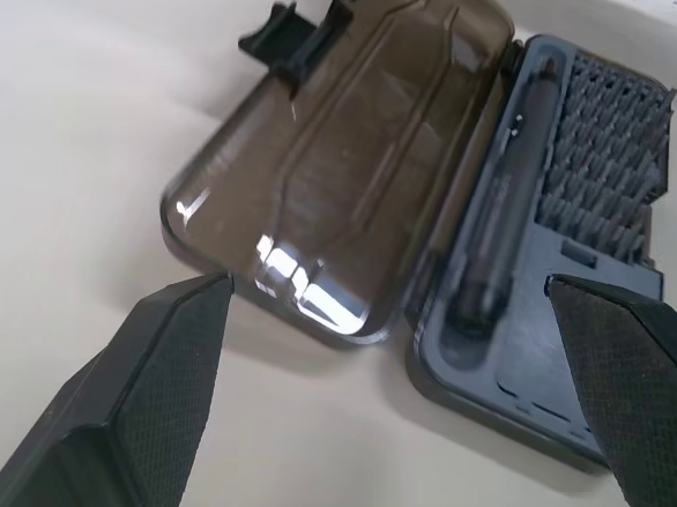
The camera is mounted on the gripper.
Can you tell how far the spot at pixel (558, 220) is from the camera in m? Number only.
0.181
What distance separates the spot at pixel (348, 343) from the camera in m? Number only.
0.151
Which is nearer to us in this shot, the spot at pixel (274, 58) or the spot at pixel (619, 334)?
spot at pixel (619, 334)
